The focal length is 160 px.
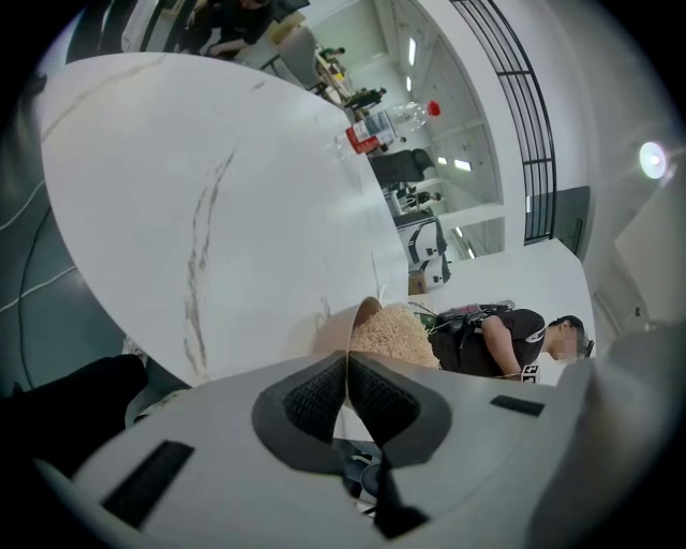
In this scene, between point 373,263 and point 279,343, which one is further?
point 373,263

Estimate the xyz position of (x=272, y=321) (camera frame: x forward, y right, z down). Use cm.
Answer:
(12.0, -5.7, 3.8)

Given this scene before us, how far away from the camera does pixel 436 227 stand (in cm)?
192.2

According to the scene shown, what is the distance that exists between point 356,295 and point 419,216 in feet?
7.493

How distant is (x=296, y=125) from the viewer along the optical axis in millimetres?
190

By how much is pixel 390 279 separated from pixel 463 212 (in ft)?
9.850

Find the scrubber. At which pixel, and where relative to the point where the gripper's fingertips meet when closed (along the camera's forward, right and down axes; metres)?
[394,335], offset (0.011, 0.032, -0.004)

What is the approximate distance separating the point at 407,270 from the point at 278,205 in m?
0.656

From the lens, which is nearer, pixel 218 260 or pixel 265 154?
pixel 218 260

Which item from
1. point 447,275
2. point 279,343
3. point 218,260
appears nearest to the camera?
point 218,260

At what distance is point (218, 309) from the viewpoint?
0.284 feet

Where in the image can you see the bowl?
[341, 330]

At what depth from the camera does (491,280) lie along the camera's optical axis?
2.053m

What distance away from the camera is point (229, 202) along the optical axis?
10.3 centimetres

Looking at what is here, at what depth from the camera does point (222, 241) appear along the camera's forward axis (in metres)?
0.096

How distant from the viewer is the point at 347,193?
298mm

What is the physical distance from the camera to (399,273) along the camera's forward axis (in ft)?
1.776

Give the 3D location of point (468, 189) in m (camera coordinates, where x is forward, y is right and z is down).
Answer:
(3.286, 3.204, -2.163)

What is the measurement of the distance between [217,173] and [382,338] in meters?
0.183
